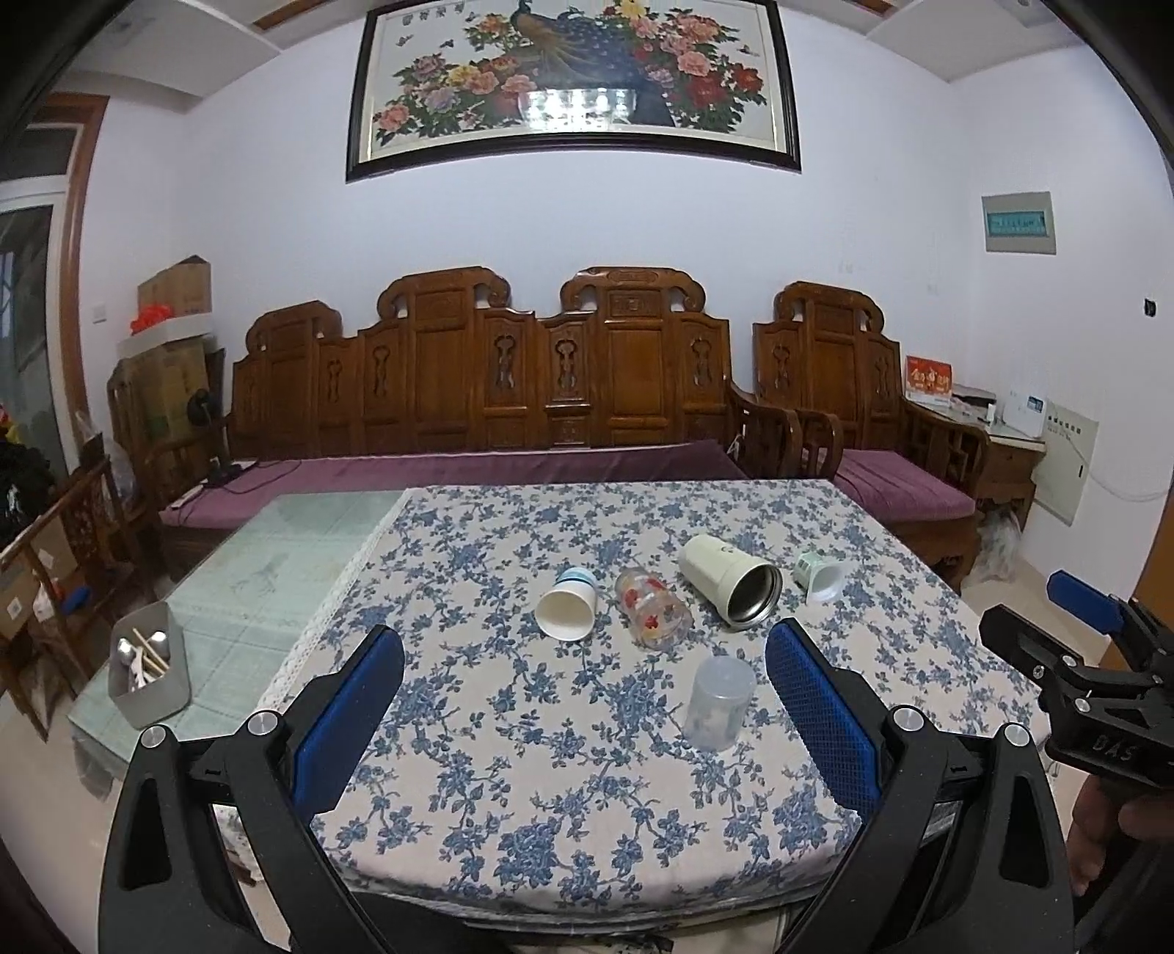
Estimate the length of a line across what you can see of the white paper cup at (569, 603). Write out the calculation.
Physical size ~ 6.3 cm
Edges: (546, 592), (595, 615)
Apparent size = sqrt((595 - 546)**2 + (615 - 592)**2) = 54 px
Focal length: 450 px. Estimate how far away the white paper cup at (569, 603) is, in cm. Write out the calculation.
Distance = focal length * physical size / apparent size = 450 * 6.3 / 54 = 52.5 cm
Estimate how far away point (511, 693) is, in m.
0.448
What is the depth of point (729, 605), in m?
0.546
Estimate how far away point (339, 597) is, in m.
0.591
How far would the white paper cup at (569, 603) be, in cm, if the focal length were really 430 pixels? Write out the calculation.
Distance = focal length * physical size / apparent size = 430 * 6.3 / 54 = 50.2 cm
